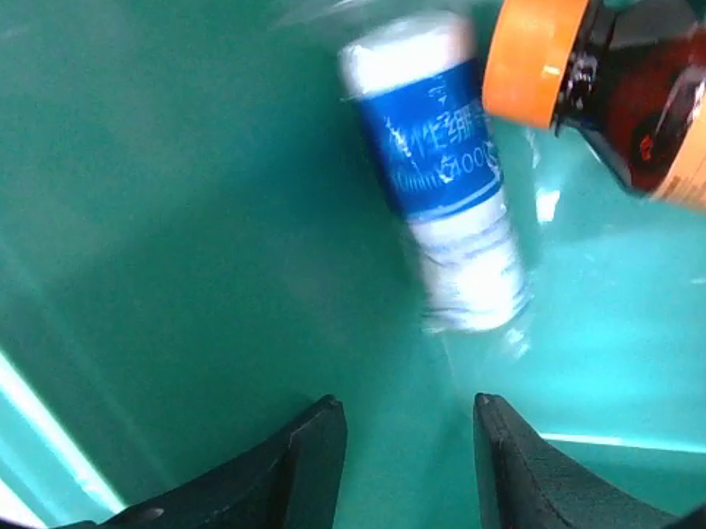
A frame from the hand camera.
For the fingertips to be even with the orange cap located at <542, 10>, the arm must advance 3.8 cm.
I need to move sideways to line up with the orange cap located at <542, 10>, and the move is 2.8 cm to the right.
